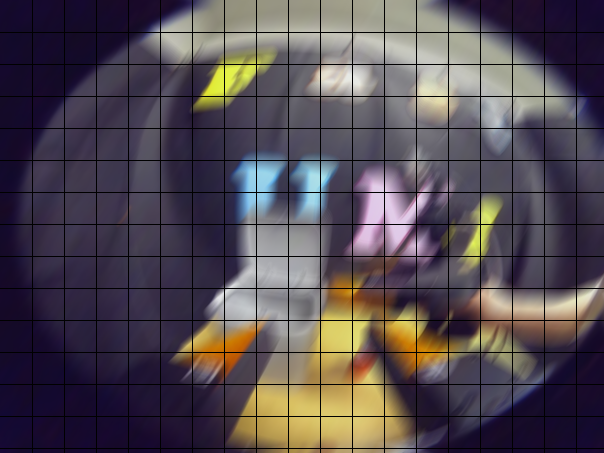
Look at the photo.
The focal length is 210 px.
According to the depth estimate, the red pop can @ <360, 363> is 379 millimeters from the camera.
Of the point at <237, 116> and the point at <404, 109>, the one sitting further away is the point at <237, 116>.
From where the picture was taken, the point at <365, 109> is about 595 millimeters away.
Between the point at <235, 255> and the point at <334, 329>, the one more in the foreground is the point at <334, 329>.
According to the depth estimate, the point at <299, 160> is 665 millimeters from the camera.
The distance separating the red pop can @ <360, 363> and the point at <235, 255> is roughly 628 millimeters.
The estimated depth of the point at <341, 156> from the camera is 643 millimeters.
